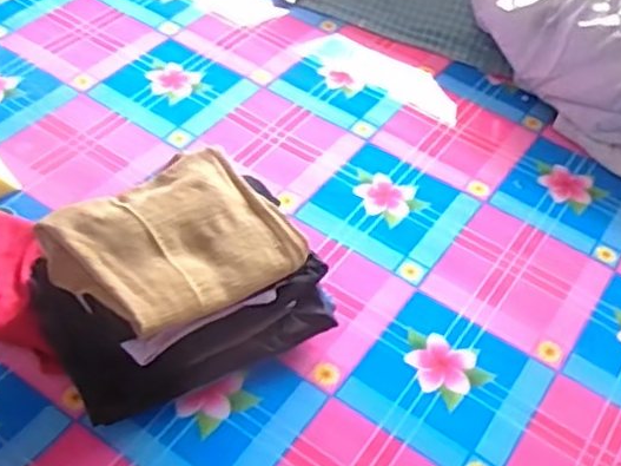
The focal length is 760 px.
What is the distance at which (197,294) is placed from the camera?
2.915 feet

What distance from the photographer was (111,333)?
914 mm

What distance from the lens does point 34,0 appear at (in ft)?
5.081

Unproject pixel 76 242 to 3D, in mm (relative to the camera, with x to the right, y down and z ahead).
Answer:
(-285, 11, 902)

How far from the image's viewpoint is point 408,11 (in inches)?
66.05

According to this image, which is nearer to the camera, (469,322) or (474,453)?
(474,453)

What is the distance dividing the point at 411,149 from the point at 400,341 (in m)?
0.416

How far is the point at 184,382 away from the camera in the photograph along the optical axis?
0.982 meters

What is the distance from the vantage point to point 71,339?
3.084 ft

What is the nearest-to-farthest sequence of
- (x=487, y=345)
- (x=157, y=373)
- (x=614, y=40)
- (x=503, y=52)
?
1. (x=157, y=373)
2. (x=487, y=345)
3. (x=614, y=40)
4. (x=503, y=52)

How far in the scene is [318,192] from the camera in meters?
1.296

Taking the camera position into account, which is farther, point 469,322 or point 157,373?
point 469,322

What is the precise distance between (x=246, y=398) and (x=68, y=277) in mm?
286

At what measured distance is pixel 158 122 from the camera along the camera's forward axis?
4.419ft

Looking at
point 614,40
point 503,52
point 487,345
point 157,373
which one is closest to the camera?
point 157,373

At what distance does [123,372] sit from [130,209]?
20.6 cm

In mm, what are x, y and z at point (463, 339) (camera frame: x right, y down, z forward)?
(222, 156, 1131)

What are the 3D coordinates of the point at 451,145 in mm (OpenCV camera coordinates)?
(253, -157, 1418)

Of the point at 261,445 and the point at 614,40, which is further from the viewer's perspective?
the point at 614,40

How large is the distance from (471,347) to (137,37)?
891 mm

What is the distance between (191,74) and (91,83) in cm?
18.8

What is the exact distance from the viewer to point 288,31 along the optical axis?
1.591 m

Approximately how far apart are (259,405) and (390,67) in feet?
2.692
